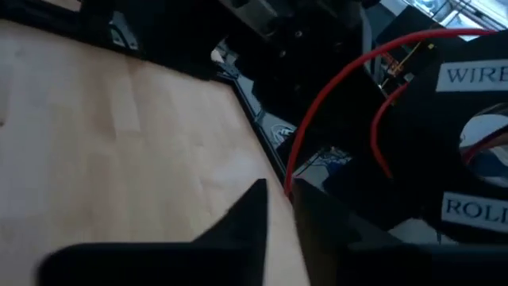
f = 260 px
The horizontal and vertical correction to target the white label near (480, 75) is 2 inches right and 2 inches up.
